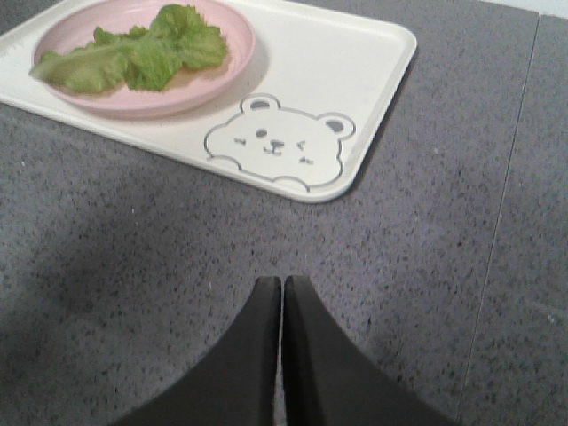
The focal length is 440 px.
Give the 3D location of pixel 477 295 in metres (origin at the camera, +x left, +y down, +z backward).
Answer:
(-0.115, 0.058, -0.262)

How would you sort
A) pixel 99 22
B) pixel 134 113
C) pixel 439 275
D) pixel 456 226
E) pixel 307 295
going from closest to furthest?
pixel 307 295
pixel 439 275
pixel 456 226
pixel 134 113
pixel 99 22

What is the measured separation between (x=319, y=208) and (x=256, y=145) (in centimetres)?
7.9

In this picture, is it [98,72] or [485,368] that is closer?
[485,368]

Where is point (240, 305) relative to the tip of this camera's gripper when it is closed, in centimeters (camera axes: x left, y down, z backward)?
(2.6, 3.3, -13.7)

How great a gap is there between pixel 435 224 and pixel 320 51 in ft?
0.77

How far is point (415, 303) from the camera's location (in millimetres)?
259

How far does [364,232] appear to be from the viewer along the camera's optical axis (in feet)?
0.96

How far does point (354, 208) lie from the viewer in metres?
0.31

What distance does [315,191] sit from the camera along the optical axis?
0.32 m

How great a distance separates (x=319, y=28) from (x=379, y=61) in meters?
0.09

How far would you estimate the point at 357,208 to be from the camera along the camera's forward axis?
1.008 ft

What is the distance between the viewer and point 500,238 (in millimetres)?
290

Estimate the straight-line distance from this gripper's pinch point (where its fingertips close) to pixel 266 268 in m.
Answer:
0.15

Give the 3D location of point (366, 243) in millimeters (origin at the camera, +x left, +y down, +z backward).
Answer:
(-53, 29, -287)

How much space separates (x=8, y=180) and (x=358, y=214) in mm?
258

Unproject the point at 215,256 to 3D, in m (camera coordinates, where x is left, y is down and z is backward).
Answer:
(0.044, 0.037, -0.280)

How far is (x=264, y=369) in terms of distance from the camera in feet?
0.24

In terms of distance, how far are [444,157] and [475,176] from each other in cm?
2.7

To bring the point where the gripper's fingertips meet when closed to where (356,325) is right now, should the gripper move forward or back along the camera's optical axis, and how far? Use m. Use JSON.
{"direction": "forward", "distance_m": 0.129}

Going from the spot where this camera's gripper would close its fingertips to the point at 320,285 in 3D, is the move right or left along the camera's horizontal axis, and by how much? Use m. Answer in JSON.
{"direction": "right", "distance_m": 0.022}

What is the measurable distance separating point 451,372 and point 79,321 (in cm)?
20.7

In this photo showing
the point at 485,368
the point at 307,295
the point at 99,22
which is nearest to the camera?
the point at 307,295

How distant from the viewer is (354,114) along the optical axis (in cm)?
37.6

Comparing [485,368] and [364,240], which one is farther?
[364,240]

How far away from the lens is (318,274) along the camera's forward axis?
0.27 meters

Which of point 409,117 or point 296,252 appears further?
point 409,117
